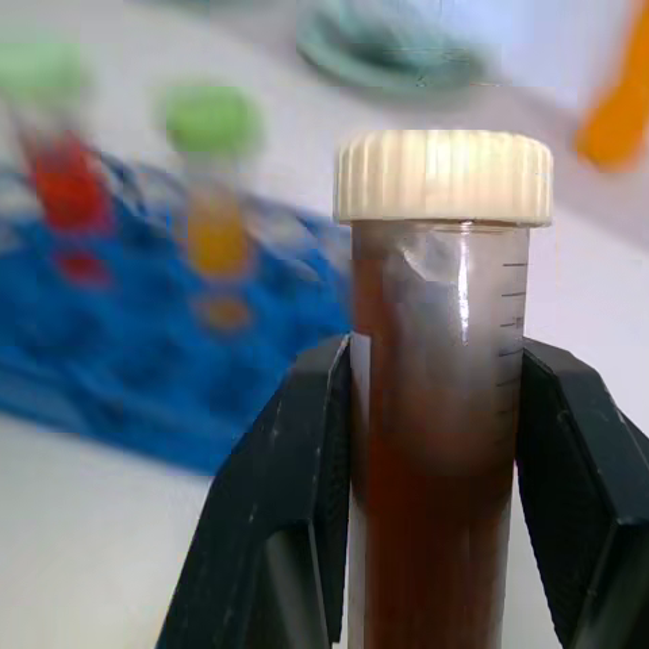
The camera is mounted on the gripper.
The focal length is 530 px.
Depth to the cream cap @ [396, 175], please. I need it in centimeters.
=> ~7.4 centimeters
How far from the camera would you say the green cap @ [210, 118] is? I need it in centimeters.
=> ~17.9 centimeters
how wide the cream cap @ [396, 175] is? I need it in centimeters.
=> ~1.2 centimeters
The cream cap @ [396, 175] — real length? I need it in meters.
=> ~0.032 meters
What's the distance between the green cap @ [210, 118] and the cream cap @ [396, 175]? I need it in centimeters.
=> ~13.0 centimeters
